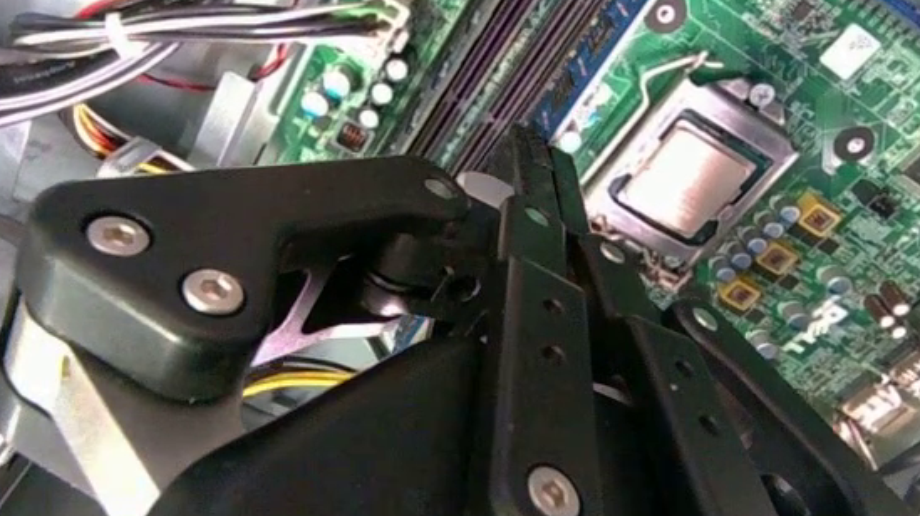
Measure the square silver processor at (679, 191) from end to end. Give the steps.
Actual span: about 3.2 cm
Opposite edges: (658, 221), (716, 141)
Apparent span = sqrt((716 - 658)^2 + (221 - 141)^2) = 99 px
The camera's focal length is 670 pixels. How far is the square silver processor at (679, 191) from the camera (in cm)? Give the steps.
Distance = focal length * actual span / apparent span = 670 * 3.2 / 99 = 21.7 cm
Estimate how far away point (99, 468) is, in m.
0.070
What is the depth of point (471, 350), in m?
0.089
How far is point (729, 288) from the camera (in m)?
0.231
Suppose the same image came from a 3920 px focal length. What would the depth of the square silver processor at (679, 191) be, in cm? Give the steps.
Distance = focal length * actual span / apparent span = 3920 * 3.2 / 99 = 126.7 cm
